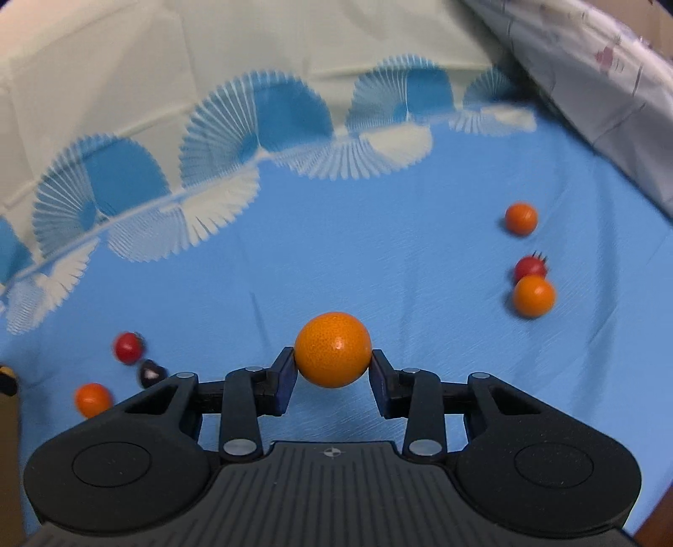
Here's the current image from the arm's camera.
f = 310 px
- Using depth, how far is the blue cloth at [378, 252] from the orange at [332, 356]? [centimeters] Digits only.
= 19.7
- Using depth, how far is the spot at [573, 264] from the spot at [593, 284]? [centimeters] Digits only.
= 3.2
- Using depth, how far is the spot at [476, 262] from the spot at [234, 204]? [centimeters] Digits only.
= 31.4
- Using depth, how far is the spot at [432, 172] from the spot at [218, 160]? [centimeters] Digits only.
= 33.4
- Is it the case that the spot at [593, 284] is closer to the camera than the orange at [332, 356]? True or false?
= false
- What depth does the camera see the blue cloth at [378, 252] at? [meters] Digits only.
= 0.308
